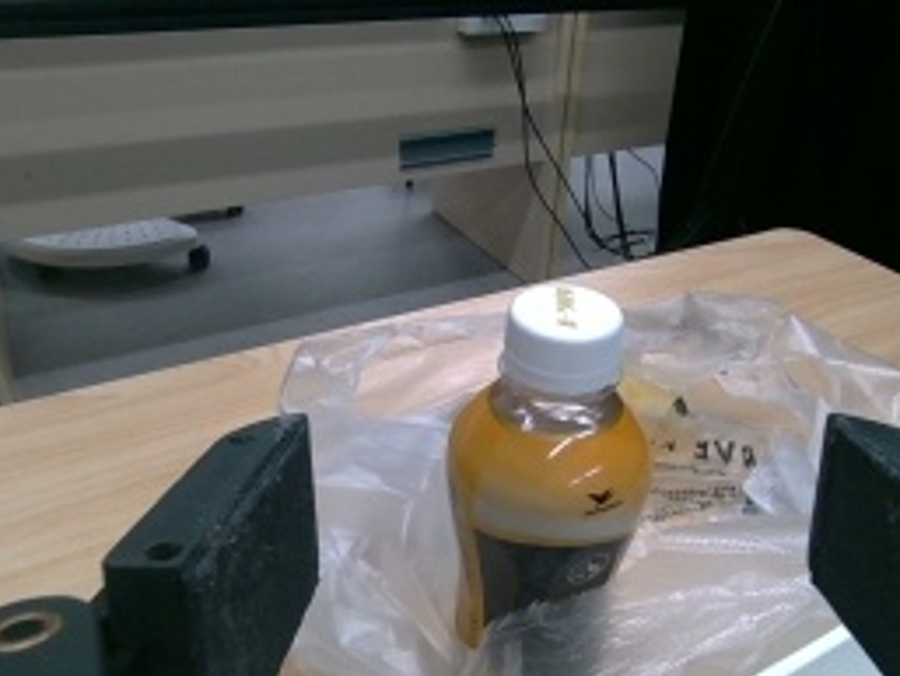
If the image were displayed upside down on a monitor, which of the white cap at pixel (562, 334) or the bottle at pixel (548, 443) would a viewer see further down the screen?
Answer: The white cap
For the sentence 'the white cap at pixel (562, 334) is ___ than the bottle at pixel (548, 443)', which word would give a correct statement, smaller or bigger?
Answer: Smaller
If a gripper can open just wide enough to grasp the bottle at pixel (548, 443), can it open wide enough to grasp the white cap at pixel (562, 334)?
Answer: Yes
